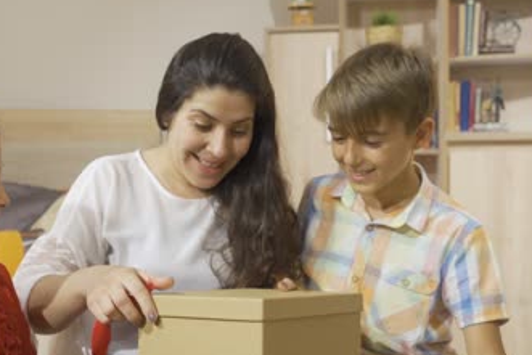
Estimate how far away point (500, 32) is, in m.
3.34
